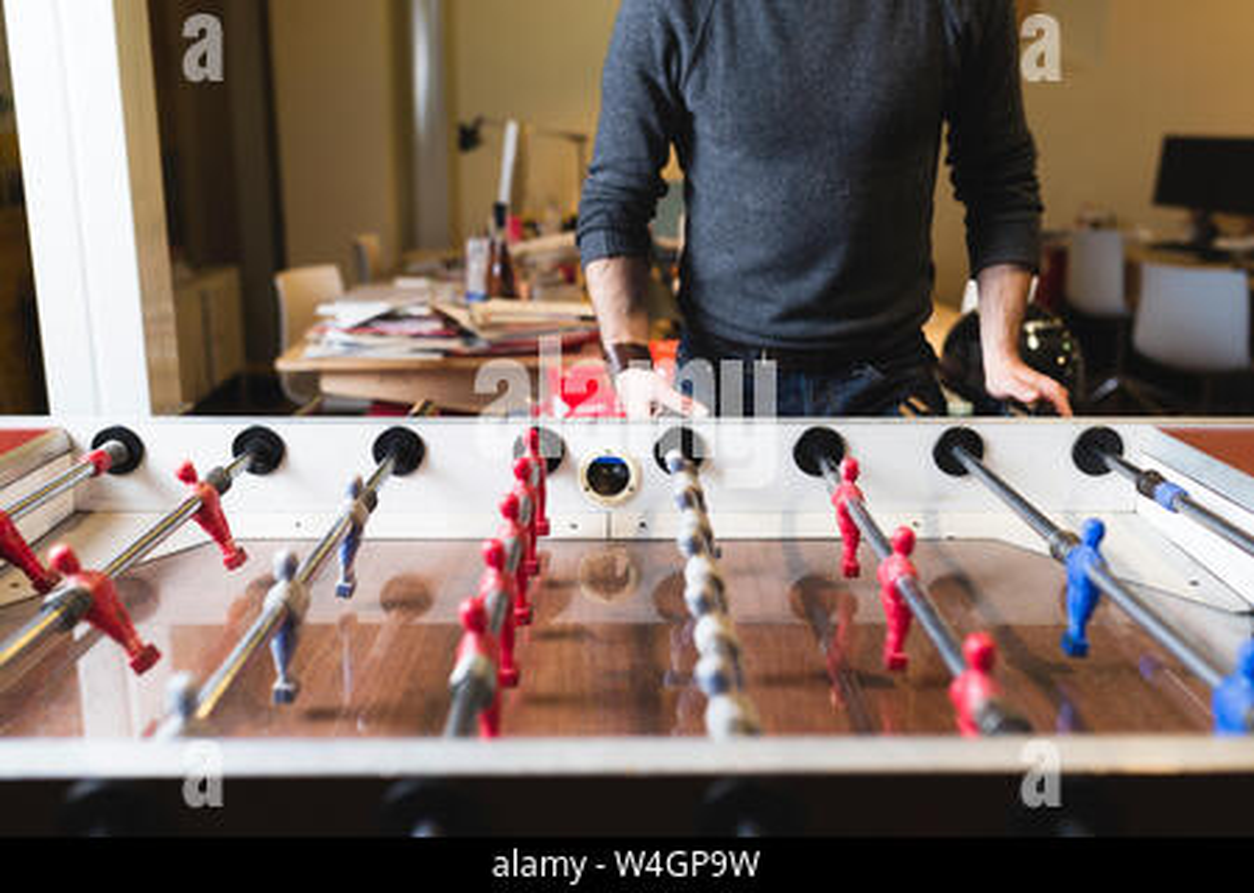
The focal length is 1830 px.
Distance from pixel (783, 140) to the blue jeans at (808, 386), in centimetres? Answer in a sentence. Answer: The estimated distance from pixel (783, 140) to the blue jeans at (808, 386) is 30.5 cm.
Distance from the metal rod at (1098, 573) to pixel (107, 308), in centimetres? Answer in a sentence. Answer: The estimated distance from the metal rod at (1098, 573) to pixel (107, 308) is 133.3 cm.
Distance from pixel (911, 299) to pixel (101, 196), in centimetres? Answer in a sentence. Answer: The estimated distance from pixel (911, 299) to pixel (101, 196) is 104.0 cm.
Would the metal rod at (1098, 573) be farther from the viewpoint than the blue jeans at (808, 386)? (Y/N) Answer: N
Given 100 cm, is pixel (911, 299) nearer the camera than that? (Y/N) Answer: N
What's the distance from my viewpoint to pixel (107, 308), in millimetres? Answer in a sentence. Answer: The depth of pixel (107, 308) is 2349 mm.
